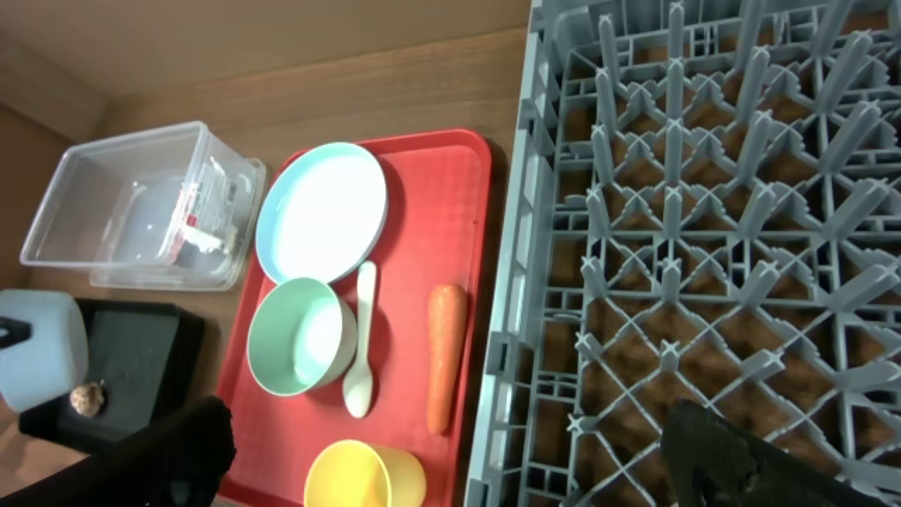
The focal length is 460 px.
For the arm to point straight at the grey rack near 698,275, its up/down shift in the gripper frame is 0.090 m down.
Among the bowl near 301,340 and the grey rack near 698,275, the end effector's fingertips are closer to the grey rack.
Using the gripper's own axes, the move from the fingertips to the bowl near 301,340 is 0.160 m left, 0.224 m down and 0.342 m forward.
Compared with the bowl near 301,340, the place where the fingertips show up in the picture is lower.
